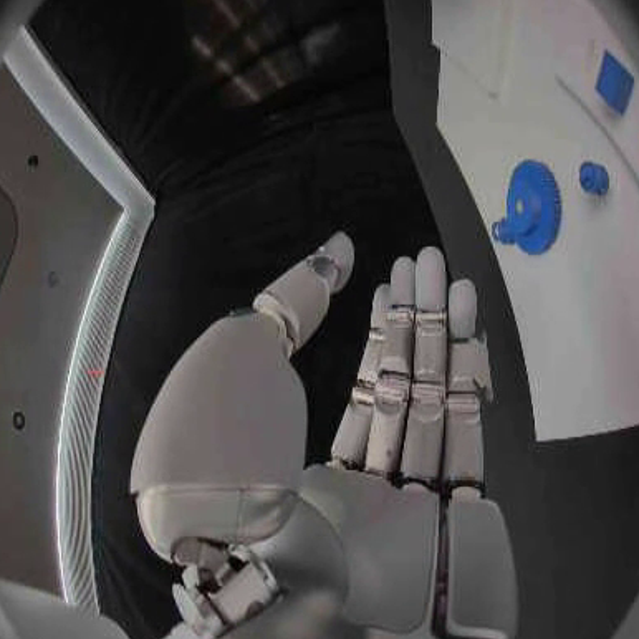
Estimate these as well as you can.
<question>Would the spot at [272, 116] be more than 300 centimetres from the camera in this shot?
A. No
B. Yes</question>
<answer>A</answer>
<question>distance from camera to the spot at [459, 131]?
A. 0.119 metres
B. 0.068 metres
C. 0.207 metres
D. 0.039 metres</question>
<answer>C</answer>
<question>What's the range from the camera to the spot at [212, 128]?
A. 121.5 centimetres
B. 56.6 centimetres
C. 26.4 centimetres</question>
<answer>A</answer>
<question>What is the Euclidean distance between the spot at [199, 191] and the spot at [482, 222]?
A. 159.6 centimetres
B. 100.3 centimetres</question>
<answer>A</answer>
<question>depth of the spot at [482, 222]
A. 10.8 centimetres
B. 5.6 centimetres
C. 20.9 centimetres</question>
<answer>C</answer>
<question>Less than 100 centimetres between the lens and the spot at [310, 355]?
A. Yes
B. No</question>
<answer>A</answer>
